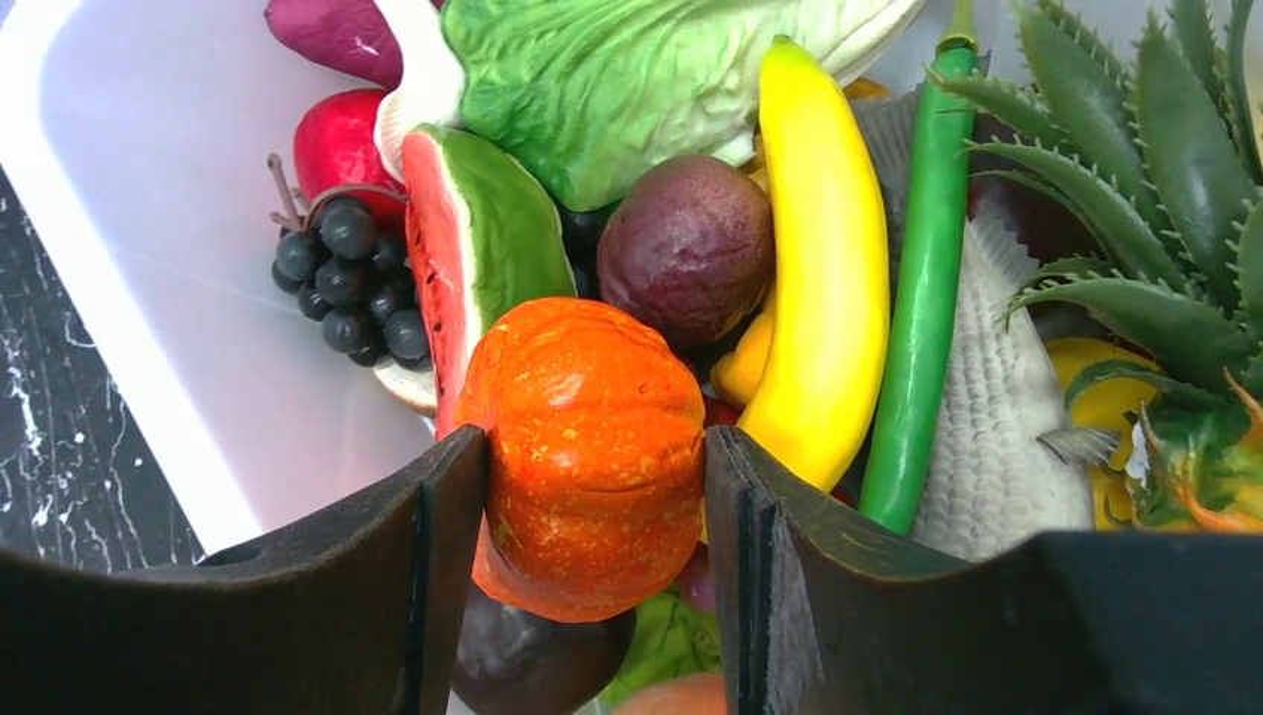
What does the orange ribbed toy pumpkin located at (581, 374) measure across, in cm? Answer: Somewhere near 4.5 centimeters.
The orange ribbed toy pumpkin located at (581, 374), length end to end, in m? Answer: I'd put the orange ribbed toy pumpkin located at (581, 374) at 0.074 meters.
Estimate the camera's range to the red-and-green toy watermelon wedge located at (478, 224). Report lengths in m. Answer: The camera is 0.195 meters from the red-and-green toy watermelon wedge located at (478, 224).
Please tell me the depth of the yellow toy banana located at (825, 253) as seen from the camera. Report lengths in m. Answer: Estimated at 0.176 meters.
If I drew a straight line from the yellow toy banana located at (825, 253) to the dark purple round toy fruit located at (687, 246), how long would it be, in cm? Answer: Estimated: 3.8 centimeters.
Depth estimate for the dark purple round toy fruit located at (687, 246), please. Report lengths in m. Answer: The camera is 0.184 meters from the dark purple round toy fruit located at (687, 246).
